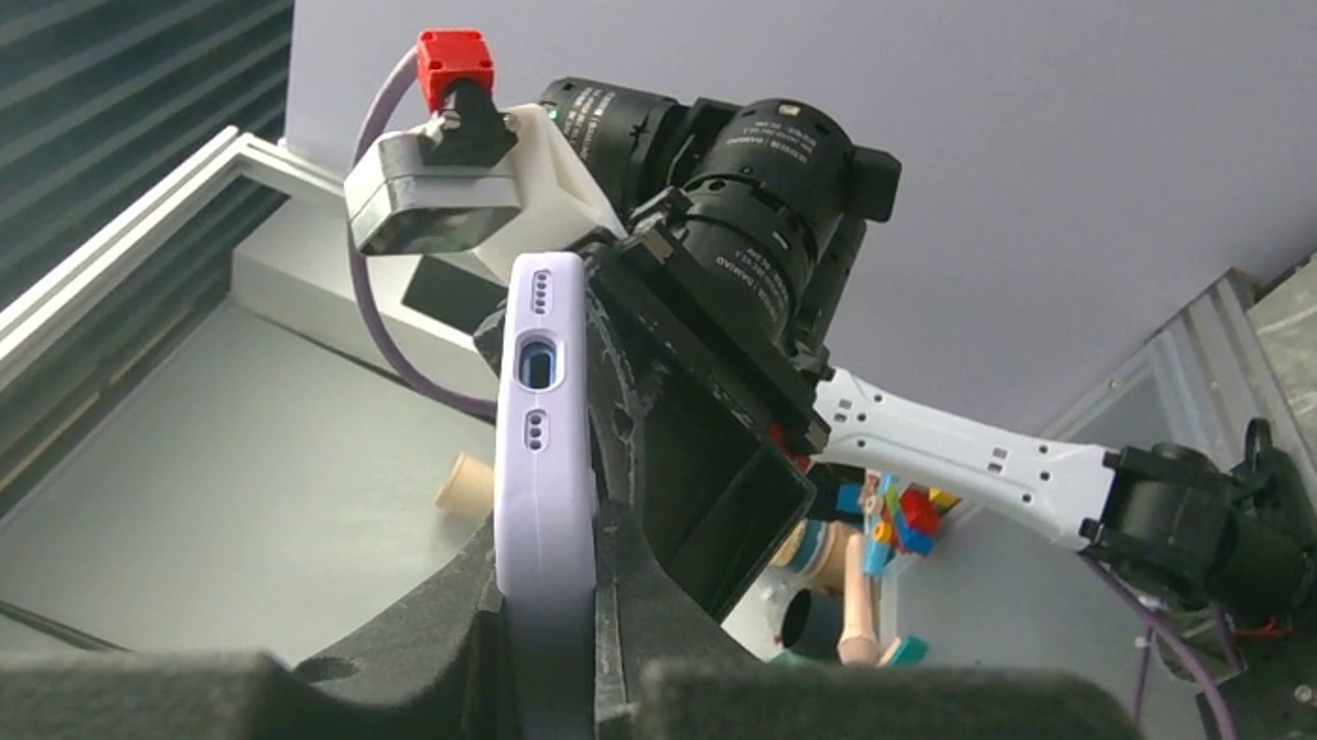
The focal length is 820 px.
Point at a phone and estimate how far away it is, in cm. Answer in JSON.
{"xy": [542, 416], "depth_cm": 11.2}
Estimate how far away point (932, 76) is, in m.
0.652
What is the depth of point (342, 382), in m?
3.413
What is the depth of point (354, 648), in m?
0.079
